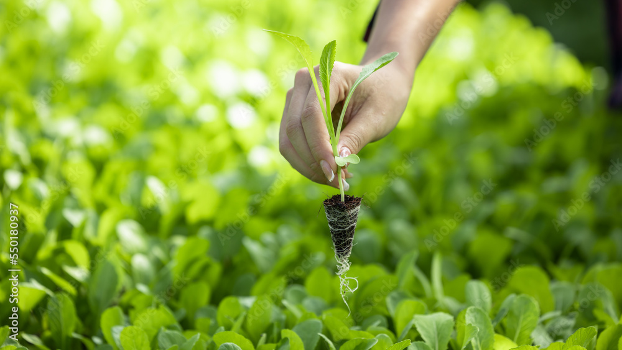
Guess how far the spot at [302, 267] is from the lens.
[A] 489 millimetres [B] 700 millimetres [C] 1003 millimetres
B

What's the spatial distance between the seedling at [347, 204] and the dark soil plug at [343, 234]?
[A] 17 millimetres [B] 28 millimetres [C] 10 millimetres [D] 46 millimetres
B

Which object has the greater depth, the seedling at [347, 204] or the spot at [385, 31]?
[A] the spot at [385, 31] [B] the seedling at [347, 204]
A

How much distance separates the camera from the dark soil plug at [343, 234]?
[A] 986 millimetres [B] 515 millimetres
B

